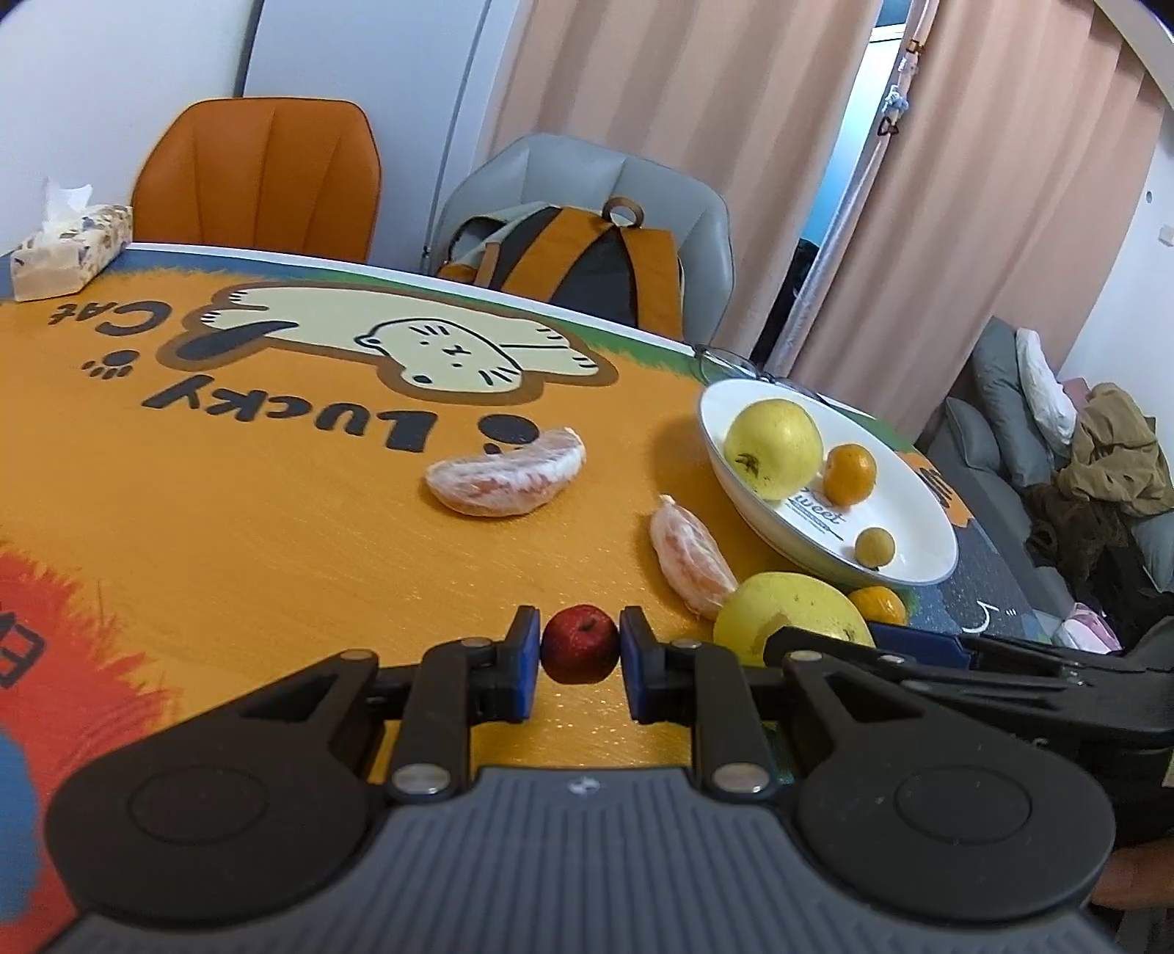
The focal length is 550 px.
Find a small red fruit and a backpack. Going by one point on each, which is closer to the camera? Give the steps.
Small red fruit: pixel (580, 644), depth ≈ 12.6 cm
Backpack: pixel (580, 257), depth ≈ 71.9 cm
Comparison: 12.6 < 71.9
Answer: small red fruit
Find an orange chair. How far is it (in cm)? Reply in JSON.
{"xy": [257, 180], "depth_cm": 75.3}
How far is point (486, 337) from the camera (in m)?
0.41
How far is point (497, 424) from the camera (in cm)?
32.1
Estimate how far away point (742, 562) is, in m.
0.29
